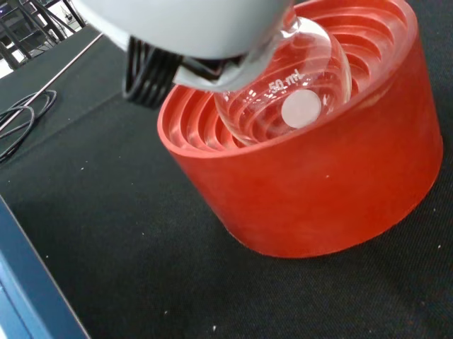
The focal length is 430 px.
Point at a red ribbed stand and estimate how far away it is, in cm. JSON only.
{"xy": [333, 176], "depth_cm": 12.4}
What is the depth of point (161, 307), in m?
0.160
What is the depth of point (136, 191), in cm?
22.9
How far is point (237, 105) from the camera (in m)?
0.146
